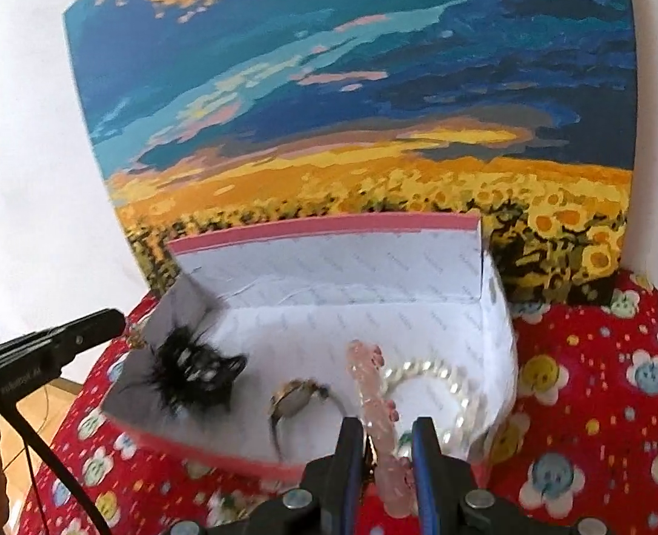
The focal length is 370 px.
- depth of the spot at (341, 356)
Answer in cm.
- about 27.4 cm
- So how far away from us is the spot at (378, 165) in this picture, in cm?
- about 26.1 cm
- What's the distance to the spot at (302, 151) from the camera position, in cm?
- about 27.5 cm
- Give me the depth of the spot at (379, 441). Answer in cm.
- about 11.0 cm
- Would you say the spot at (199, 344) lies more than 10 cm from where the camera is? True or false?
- true
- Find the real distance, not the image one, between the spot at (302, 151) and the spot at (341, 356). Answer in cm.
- about 15.8 cm
